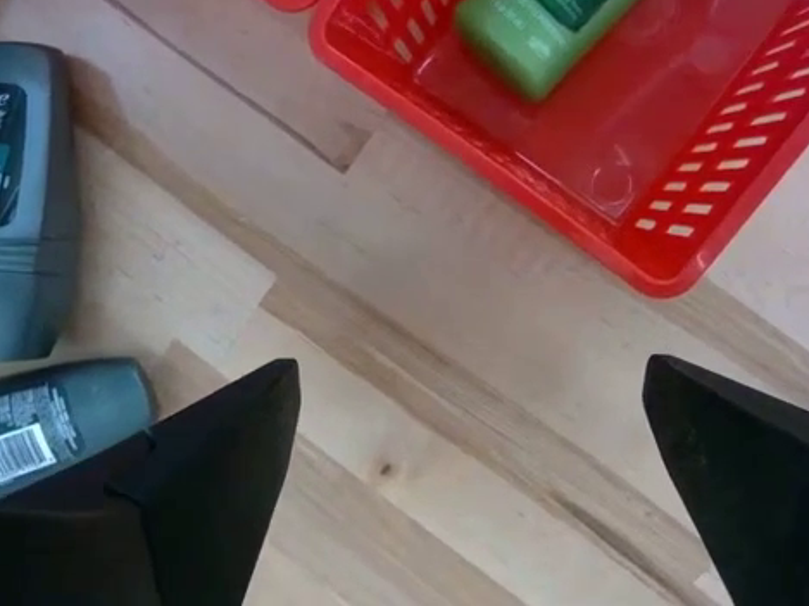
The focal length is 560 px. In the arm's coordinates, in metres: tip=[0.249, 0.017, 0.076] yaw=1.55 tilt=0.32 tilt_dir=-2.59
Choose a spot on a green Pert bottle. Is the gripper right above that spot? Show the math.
Green Pert bottle: at (532, 26)
Where the gripper would land: (507, 324)
Error right in the picture ≈ 0.006 m
Error up in the picture ≈ 0.089 m
Picture right, in the arm's axes = (cos(yaw), sin(yaw)) = (cos(1.55), sin(1.55)) = (0.021, 1.000)
Picture up, in the arm's axes = (-sin(yaw), cos(yaw)) = (-1.000, 0.021)
Move = error right × picture right + error up × picture up = 0.006 × (0.021, 1.000) + 0.089 × (-1.000, 0.021) = (-0.089, 0.008) m
Target = tip + move = (0.249, 0.017) + (-0.089, 0.008) = (0.160, 0.025) m
Distance to move = √((-0.089)² + 0.008²) = 0.089 m
Lined up (within 0.02 m)? 0.089 ≥ 0.02, so no
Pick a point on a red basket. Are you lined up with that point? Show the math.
Red basket: at (644, 159)
Where the gripper would land: (507, 324)
Error right in the picture ≈ 0.044 m
Error up in the picture ≈ 0.056 m
Picture right, in the arm's axes = (cos(yaw), sin(yaw)) = (cos(1.55), sin(1.55)) = (0.021, 1.000)
Picture up, in the arm's axes = (-sin(yaw), cos(yaw)) = (-1.000, 0.021)
Move = error right × picture right + error up × picture up = 0.044 × (0.021, 1.000) + 0.056 × (-1.000, 0.021) = (-0.055, 0.045) m
Target = tip + move = (0.249, 0.017) + (-0.055, 0.045) = (0.194, 0.062) m
Distance to move = √((-0.055)² + 0.045²) = 0.071 m
Lined up (within 0.02 m)? 0.071 ≥ 0.02, so no
